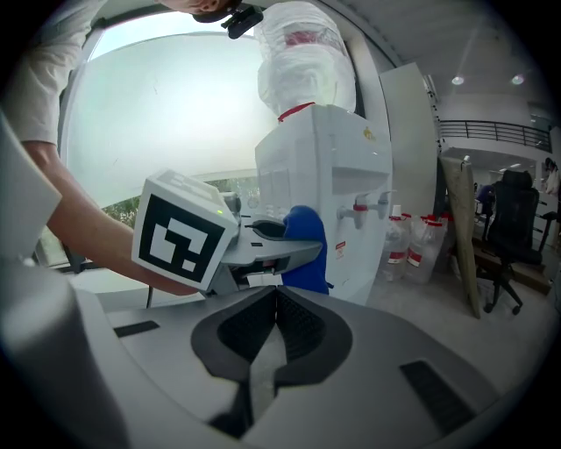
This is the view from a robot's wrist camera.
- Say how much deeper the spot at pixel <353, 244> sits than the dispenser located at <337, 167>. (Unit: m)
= 0.114
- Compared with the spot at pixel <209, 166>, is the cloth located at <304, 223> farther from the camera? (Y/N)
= N
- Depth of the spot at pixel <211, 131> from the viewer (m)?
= 0.640
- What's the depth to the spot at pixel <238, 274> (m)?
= 0.117
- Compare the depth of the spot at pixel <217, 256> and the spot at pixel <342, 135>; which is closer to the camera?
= spot at pixel <217, 256>
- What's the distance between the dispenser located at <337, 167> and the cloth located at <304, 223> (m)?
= 0.099
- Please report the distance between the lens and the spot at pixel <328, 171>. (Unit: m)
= 0.176
